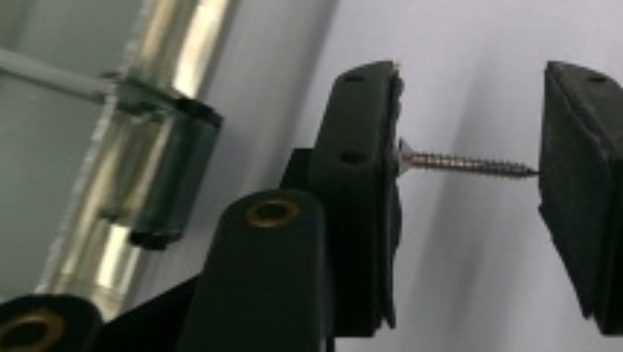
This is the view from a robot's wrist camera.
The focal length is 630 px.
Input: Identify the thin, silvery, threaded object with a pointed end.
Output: It is a metal screw.
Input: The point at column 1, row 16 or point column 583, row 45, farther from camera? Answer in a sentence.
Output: Of the point at column 1, row 16 and point column 583, row 45, the more remote from the camera is the point at column 1, row 16.
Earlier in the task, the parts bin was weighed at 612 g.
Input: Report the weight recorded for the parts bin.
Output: 612 g
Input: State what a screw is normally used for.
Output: Fastening things together
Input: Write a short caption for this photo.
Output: Gripper holding a small item
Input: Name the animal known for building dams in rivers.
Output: Beaver
